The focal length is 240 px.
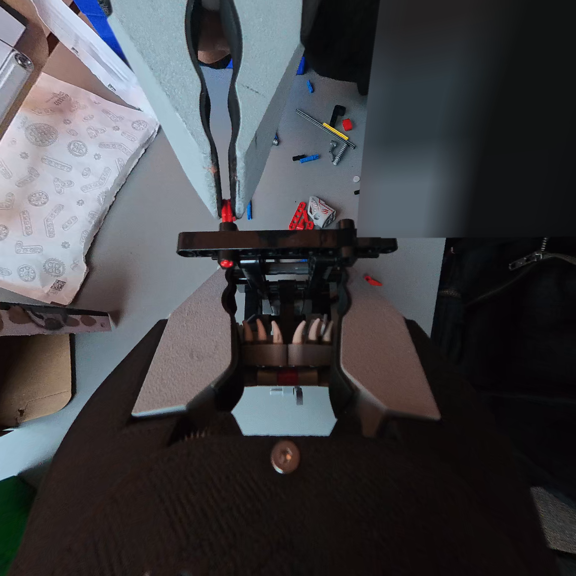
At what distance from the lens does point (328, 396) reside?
249 millimetres

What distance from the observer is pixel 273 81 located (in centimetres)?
8.5

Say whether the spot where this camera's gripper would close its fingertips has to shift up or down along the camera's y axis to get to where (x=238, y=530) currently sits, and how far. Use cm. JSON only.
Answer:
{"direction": "down", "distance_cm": 5.6}

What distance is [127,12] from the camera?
7.1 cm

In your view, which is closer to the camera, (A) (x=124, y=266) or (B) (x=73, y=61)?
(A) (x=124, y=266)

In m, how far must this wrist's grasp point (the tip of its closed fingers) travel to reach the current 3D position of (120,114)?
0.330

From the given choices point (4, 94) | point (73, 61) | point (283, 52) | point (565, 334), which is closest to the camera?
point (283, 52)

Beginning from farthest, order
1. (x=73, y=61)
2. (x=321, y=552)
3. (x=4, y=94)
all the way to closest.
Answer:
1. (x=73, y=61)
2. (x=4, y=94)
3. (x=321, y=552)

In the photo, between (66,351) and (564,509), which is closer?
(66,351)

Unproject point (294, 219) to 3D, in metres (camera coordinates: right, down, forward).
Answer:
(0.007, -0.082, 0.289)

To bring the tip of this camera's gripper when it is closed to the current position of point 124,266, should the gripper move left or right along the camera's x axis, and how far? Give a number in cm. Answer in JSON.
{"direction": "left", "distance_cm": 18.5}

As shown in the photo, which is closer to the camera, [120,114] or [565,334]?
[565,334]

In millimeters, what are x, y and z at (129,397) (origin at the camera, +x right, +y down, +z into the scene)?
(-42, 29, 65)

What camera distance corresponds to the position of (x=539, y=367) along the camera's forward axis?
0.668ft

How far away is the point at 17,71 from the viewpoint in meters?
0.235

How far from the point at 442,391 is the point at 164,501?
0.228 ft

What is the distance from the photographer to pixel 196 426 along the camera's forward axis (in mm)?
65

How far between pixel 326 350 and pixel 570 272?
24.4 cm

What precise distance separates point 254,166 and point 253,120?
0.59 inches

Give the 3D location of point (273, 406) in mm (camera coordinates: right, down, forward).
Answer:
(-15, 120, 246)

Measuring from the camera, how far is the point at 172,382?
6.9 cm

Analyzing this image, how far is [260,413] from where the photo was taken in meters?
0.244

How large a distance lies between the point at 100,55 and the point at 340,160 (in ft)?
1.124

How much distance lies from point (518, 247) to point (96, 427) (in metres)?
0.335

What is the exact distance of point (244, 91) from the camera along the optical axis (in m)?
0.083

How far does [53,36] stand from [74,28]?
0.084m

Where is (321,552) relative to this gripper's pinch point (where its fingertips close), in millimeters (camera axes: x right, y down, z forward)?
(6, 57, -114)
